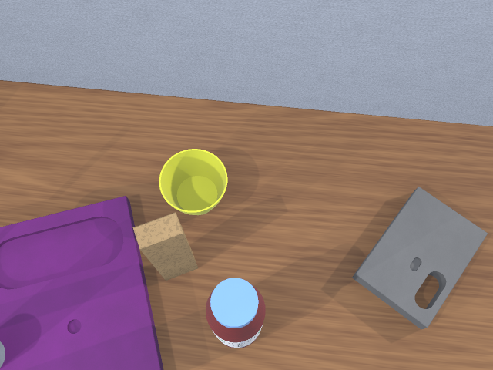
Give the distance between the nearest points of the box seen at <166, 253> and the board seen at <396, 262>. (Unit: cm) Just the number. 13.9
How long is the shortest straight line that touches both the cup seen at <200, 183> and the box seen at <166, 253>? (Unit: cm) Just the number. 2.4
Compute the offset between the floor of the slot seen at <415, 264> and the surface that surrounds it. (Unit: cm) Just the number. 0.4
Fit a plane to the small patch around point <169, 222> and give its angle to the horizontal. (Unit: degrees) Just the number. 0
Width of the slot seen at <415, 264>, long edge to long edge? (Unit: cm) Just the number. 0.7
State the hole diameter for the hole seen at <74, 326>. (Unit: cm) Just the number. 1.2
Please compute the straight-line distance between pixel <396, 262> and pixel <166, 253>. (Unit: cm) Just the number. 20.4
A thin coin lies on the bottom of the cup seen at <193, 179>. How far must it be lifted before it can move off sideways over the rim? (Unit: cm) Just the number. 3.8
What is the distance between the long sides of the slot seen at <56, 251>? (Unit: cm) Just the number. 4.6
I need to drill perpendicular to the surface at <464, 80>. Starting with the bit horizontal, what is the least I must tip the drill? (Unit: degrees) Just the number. 0
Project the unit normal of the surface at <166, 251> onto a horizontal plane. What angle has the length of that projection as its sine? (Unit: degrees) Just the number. 90
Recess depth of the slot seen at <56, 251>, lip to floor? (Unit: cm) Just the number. 0.5
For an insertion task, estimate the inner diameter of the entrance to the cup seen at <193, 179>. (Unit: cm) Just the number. 5.7
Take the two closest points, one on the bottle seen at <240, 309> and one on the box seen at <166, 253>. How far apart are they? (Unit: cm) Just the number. 3.9
